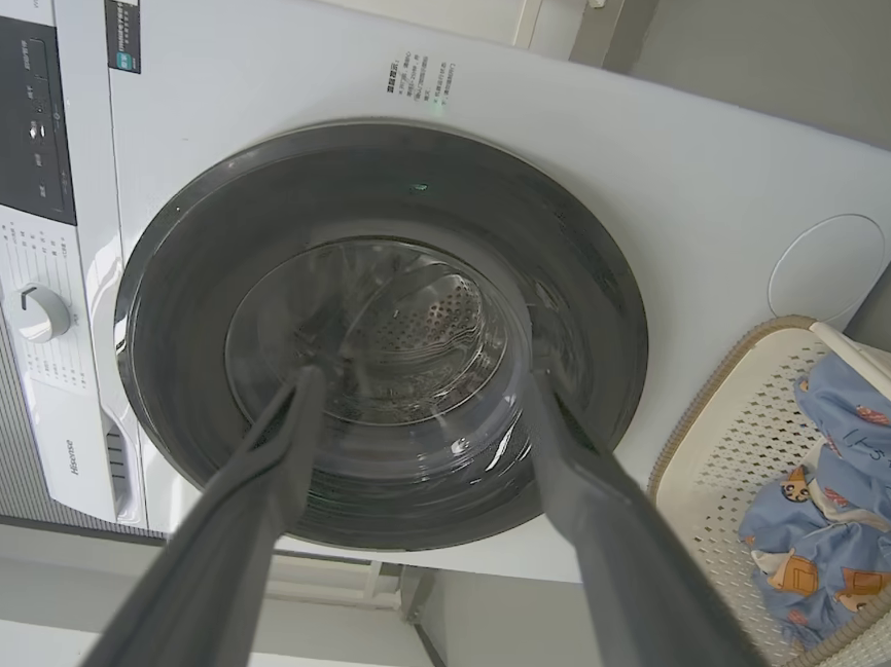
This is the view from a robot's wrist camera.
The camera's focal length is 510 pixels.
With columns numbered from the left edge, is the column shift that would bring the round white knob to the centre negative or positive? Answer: positive
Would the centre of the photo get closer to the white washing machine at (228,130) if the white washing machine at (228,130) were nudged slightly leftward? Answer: no
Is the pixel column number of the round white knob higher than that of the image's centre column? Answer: no
